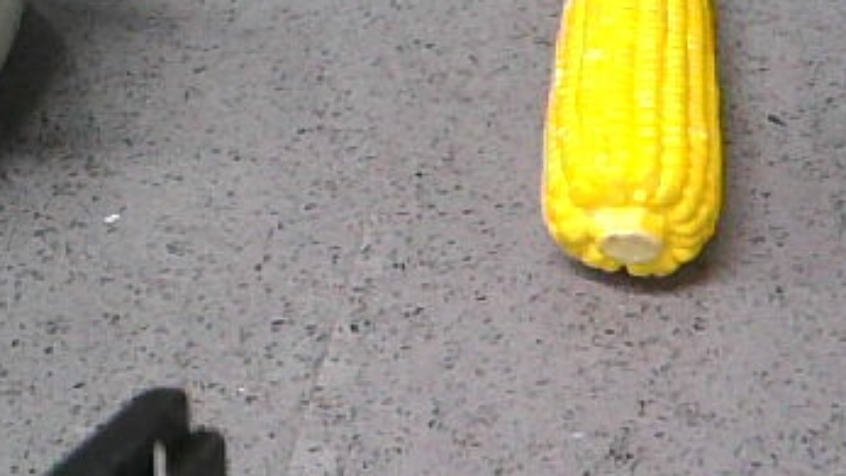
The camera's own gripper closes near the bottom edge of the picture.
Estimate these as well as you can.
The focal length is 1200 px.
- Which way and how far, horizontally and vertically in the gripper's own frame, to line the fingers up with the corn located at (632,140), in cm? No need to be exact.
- right 3 centimetres, then down 5 centimetres
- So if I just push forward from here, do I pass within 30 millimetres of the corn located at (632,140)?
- no
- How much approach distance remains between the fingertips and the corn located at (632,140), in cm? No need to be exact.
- approximately 21 centimetres
